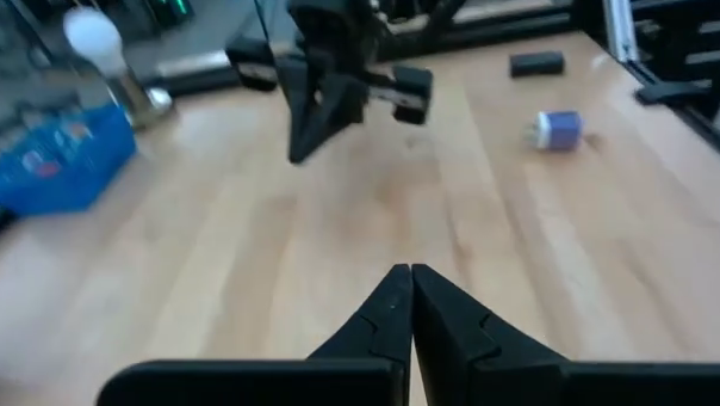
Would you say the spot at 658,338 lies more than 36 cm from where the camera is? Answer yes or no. No
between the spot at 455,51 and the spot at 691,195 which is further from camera Looks like the spot at 455,51.
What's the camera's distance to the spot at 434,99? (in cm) The spot at 434,99 sits about 47.1 cm away.
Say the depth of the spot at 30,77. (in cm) The depth is 337.1 cm.
